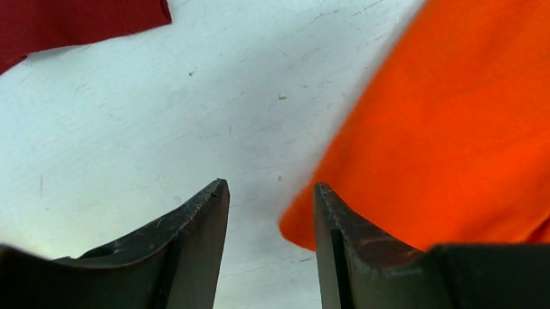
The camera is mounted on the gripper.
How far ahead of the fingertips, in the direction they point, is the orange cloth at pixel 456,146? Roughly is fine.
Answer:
2 centimeters
